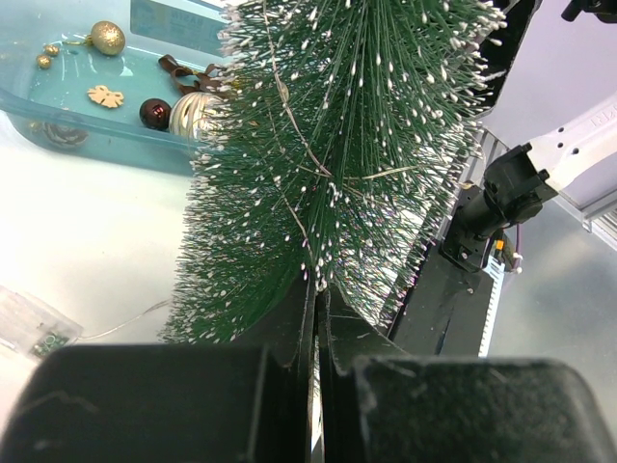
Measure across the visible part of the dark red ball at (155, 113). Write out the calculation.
Physical size: about 3.3 cm
Edges: (139, 110), (169, 116)
Apparent size = sqrt((169 - 139)^2 + (116 - 110)^2) = 31 px
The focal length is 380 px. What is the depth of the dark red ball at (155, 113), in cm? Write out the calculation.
Depth = focal length * physical size / apparent size = 380 * 3.3 / 31 = 40.5 cm
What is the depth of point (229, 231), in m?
0.151
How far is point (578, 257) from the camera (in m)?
0.716
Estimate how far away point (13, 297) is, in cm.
30.9
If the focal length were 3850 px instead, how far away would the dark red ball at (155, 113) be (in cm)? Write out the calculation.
Depth = focal length * physical size / apparent size = 3850 * 3.3 / 31 = 409.8 cm
